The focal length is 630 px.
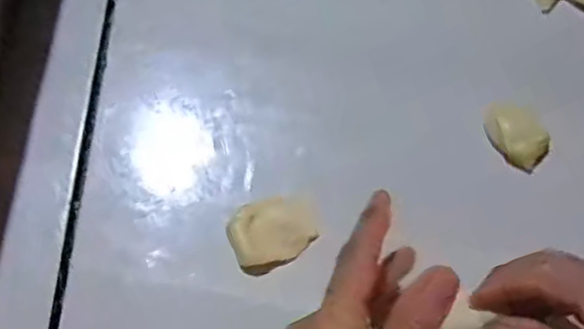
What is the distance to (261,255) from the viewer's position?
1.286ft

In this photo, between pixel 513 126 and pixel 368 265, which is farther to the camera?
pixel 513 126

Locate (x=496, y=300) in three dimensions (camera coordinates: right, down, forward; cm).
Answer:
(10.9, 7.3, 33.6)

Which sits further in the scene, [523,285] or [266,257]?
[266,257]

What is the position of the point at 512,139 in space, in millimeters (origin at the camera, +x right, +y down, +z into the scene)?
(146, -17, 418)

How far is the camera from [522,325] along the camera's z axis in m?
0.328

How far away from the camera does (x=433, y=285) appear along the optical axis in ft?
0.912

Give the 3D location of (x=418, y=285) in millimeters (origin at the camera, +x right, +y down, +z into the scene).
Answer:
(56, 54, 278)

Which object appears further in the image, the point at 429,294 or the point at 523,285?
the point at 523,285

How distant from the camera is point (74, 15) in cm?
45.9

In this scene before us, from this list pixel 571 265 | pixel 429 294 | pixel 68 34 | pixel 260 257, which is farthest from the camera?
pixel 68 34

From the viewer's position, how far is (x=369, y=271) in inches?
11.69

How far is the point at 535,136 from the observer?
1.368 ft

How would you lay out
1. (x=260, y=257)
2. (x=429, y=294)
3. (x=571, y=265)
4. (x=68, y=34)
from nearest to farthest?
(x=429, y=294)
(x=571, y=265)
(x=260, y=257)
(x=68, y=34)

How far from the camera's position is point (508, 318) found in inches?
13.13

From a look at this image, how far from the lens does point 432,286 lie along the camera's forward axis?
0.278 meters

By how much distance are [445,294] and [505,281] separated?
7.6 centimetres

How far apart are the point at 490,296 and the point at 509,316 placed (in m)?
0.014

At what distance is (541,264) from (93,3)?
35.3 cm

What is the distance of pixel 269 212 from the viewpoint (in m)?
0.399

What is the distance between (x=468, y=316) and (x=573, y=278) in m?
0.060

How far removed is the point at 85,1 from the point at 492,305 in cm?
35.0

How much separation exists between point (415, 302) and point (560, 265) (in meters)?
0.099
